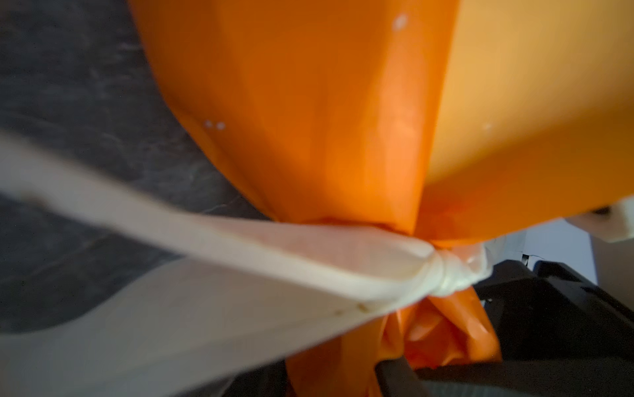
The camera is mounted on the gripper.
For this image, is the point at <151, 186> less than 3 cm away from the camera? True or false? False.
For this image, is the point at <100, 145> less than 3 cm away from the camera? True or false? False.
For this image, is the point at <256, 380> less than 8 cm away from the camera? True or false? True.
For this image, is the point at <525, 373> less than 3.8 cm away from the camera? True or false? False.
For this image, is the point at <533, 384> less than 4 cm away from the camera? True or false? False.
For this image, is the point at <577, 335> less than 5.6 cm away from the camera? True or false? False.
